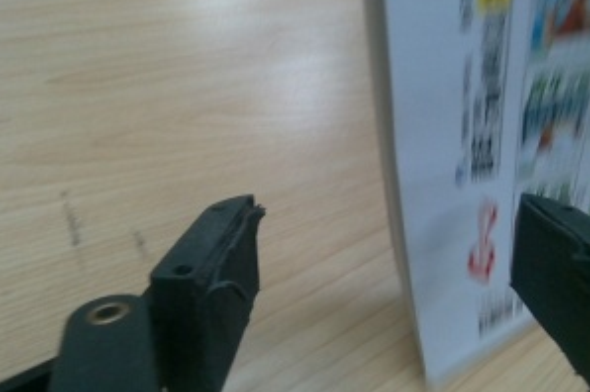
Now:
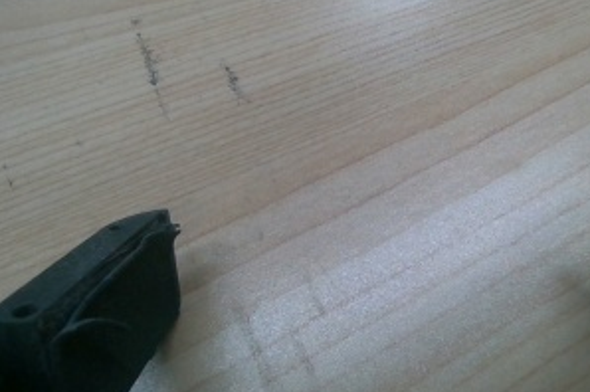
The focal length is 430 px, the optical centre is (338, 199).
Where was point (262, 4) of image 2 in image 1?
[167, 185]
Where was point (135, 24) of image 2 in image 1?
[63, 196]
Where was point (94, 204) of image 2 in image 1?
[15, 344]
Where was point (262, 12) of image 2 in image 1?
[166, 191]
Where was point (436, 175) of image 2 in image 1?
[284, 315]
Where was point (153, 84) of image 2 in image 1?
[74, 245]
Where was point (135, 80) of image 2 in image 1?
[60, 241]
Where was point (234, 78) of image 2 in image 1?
[141, 241]
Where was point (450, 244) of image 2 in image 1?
[291, 365]
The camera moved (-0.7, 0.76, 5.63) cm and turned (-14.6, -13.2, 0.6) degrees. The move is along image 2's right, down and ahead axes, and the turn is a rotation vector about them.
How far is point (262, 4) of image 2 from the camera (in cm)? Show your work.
Match in image 1: (167, 185)
Lens distortion: small
Without the rotation = (167, 185) rotated by (14.6, 13.2, -0.6) degrees = (269, 77)
Parallax in y = 77 - 4 = 73 px
Pixels from centre = 77 - 199 = -122 px
Depth = (focal length · move down - pixels from centre · move ahead) / parallax = (430 · 0.76 - (-122) · 5.63) / 73 = (326.8 - (-686.86)) / 73 = 1013.66 / 73 = 13.9 cm
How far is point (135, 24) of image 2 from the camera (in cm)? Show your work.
Match in image 1: (63, 196)
Lens distortion: small
Without the rotation = (63, 196) rotated by (14.6, 13.2, -0.6) degrees = (180, 92)
Parallax in y = 92 - 24 = 68 px
Pixels from centre = 92 - 199 = -107 px
Depth = (focal length · move down - pixels from centre · move ahead) / parallax = (430 · 0.76 - (-107) · 5.63) / 68 = (326.8 - (-602.41)) / 68 = 929.21 / 68 = 13.7 cm
